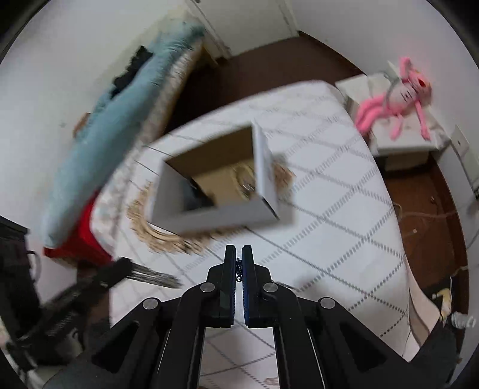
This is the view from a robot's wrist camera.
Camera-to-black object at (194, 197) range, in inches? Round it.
10 inches.
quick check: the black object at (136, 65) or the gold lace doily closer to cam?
The gold lace doily.
